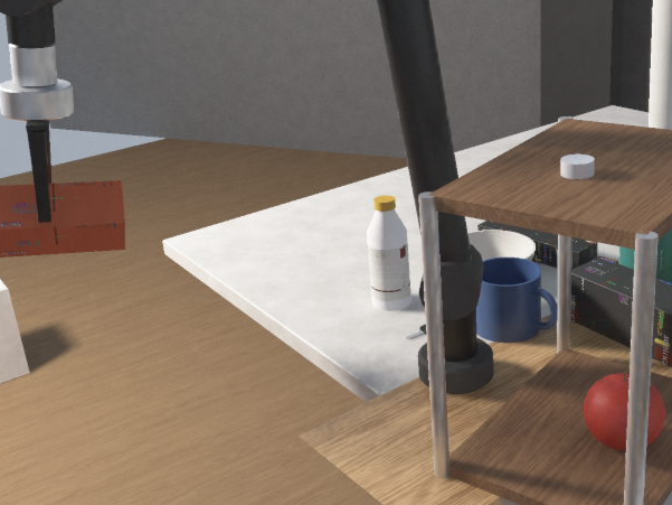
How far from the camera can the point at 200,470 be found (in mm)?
2387

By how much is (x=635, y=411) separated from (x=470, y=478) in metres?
0.22

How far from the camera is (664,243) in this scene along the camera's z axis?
3.935ft

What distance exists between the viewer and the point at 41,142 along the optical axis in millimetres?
1027

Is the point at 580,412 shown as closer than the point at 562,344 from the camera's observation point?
Yes

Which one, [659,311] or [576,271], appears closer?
[659,311]

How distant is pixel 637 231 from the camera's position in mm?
689

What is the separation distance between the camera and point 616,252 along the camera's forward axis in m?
1.39

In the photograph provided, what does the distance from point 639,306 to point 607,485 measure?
0.25 meters

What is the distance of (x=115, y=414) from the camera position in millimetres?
2678

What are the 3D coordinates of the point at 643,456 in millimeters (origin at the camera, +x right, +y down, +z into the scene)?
(261, 173, 753)

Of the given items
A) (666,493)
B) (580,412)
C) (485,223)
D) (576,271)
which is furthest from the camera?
(485,223)

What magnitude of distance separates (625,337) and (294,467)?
140.7cm

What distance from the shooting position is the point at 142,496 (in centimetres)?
230.9

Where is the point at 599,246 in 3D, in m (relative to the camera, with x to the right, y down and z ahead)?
(0.421, -0.009, 1.411)

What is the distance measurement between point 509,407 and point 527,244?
403mm

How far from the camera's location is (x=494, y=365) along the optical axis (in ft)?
3.65
